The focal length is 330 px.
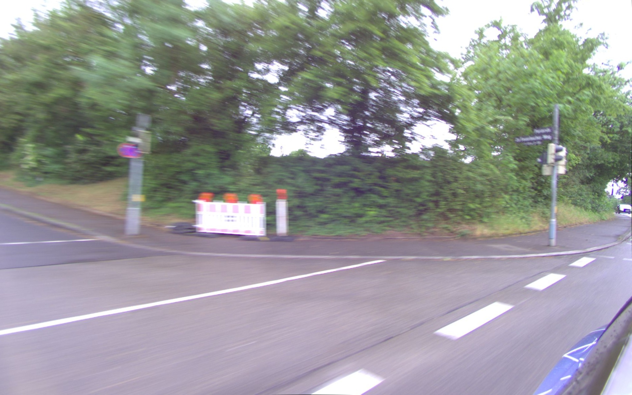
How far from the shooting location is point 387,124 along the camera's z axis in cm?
1049

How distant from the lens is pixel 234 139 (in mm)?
12362

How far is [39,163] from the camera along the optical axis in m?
18.7

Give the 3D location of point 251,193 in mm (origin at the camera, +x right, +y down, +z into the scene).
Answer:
(-1991, 4, 10877)

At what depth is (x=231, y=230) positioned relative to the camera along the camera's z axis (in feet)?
33.1

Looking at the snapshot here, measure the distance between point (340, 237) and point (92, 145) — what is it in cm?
1578

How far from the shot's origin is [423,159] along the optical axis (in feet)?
33.6

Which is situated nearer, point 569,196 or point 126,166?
point 126,166

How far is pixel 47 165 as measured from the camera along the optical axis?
60.7 ft

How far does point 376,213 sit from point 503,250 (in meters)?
3.58

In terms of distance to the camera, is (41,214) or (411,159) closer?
(411,159)

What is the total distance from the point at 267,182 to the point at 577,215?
644 inches

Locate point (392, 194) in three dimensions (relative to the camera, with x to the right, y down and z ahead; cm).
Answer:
(263, 2, 1060)

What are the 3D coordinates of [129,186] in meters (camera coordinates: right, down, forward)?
(-7.59, -0.31, 13.59)

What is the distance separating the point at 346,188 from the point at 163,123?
6923 millimetres

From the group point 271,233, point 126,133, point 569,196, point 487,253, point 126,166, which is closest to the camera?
point 487,253

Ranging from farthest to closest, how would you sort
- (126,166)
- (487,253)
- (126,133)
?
(126,166)
(126,133)
(487,253)

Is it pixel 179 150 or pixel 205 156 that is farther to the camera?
pixel 179 150

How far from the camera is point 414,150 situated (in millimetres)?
11103

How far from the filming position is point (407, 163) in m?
10.5

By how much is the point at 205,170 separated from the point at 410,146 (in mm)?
7126

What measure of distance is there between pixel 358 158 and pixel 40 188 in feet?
57.6

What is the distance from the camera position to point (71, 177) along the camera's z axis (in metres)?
17.5
